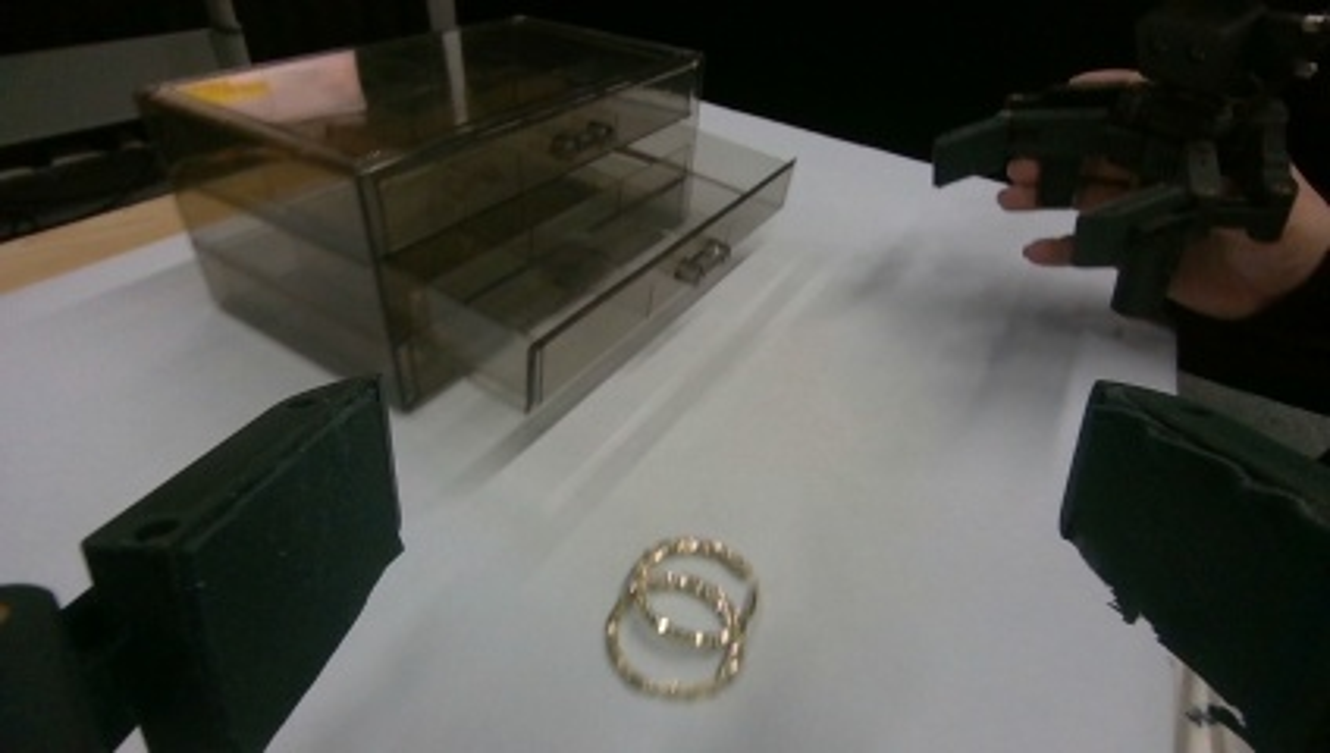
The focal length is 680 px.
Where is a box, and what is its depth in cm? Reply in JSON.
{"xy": [462, 199], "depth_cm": 26.6}
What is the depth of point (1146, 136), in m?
0.304
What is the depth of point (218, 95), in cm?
27.3
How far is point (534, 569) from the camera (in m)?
0.235
